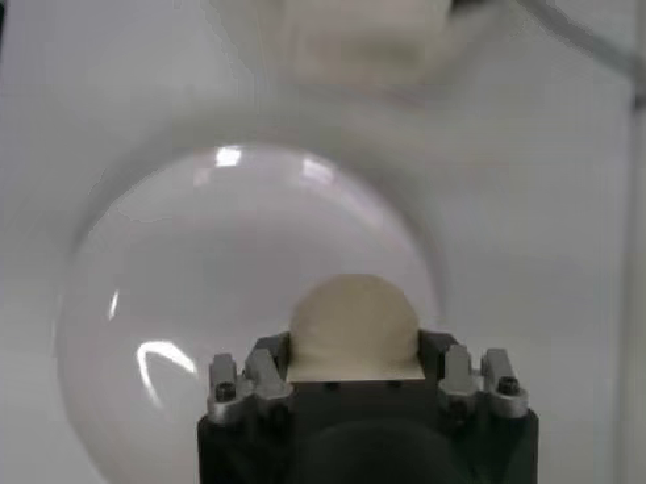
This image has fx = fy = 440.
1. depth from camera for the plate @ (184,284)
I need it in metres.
About 0.377 m from the camera.
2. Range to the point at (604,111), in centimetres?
Estimated at 42.1 cm.
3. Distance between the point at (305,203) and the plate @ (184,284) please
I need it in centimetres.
Just about 12.5 cm.
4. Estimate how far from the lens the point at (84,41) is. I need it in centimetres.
Its depth is about 39.2 cm.
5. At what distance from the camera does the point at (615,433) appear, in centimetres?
The depth is 39.6 cm.
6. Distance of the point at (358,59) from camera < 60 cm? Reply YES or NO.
YES
